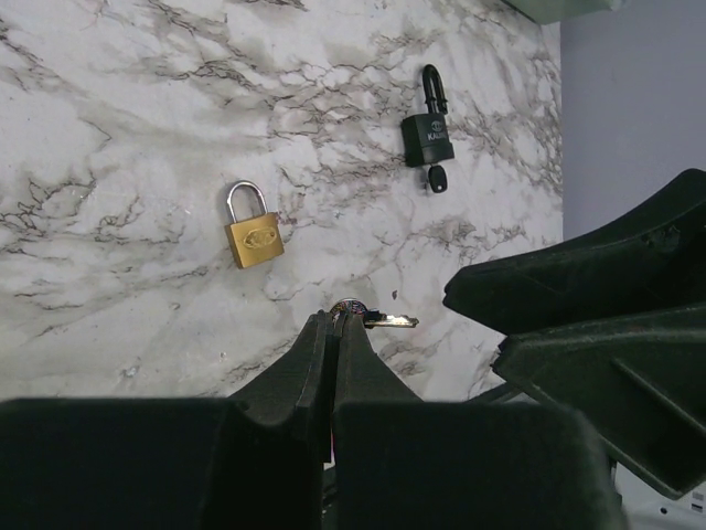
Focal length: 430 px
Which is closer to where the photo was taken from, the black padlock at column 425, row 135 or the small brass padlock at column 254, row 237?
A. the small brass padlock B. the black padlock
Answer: A
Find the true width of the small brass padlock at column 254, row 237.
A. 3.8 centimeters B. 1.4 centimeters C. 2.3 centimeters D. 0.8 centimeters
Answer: A
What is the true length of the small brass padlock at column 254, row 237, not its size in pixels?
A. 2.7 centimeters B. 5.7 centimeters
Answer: B
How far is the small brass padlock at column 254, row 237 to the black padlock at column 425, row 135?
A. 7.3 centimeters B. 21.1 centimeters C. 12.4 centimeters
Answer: B
